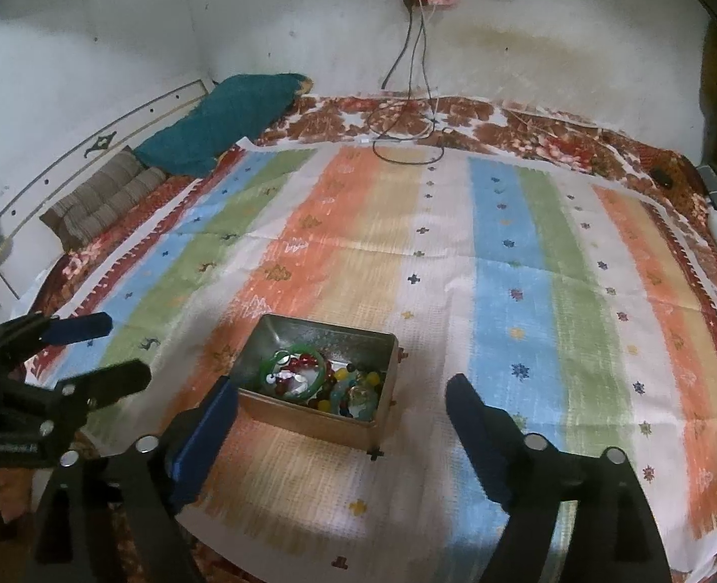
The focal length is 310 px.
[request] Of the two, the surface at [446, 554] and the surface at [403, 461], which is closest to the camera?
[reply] the surface at [446, 554]
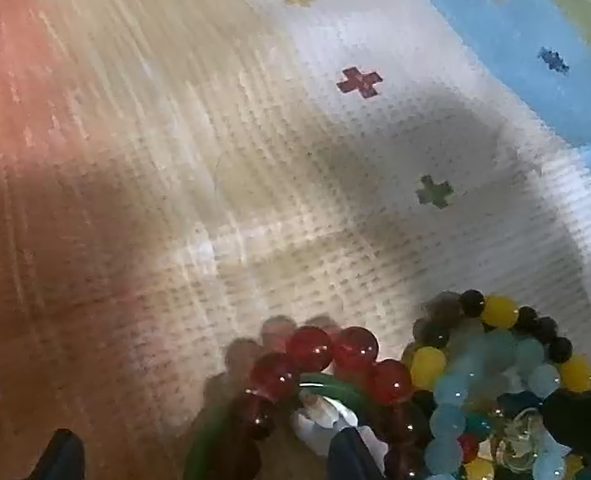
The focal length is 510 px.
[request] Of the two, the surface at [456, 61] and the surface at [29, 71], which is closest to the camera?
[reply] the surface at [29, 71]
